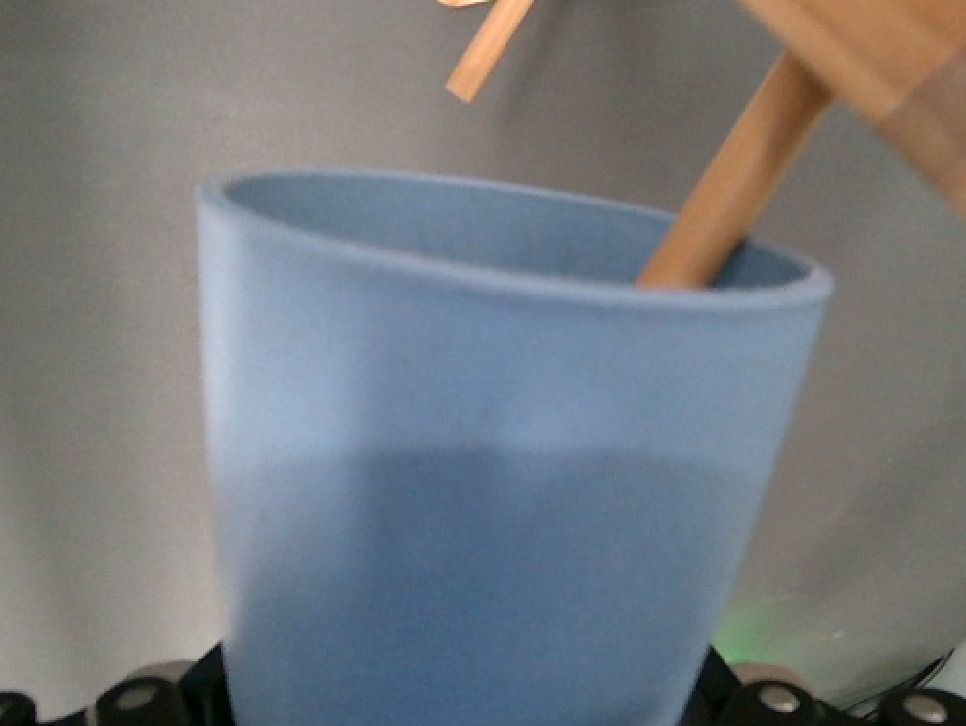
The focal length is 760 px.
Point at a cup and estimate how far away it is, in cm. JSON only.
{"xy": [491, 453], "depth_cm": 7.7}
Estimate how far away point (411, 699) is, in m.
0.08
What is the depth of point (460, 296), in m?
0.07
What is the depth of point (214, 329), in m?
0.09
